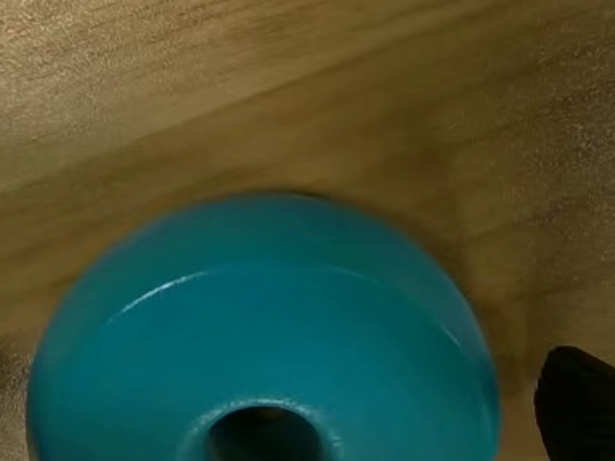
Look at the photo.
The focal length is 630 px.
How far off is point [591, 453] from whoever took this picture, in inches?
3.0 in.

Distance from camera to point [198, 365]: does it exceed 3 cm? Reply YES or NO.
YES.

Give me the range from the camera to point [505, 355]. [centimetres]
10.4 cm.

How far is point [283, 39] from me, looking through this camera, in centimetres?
8.1 cm.

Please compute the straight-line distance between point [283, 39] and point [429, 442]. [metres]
0.054 m.

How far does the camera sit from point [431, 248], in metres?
0.095 m.

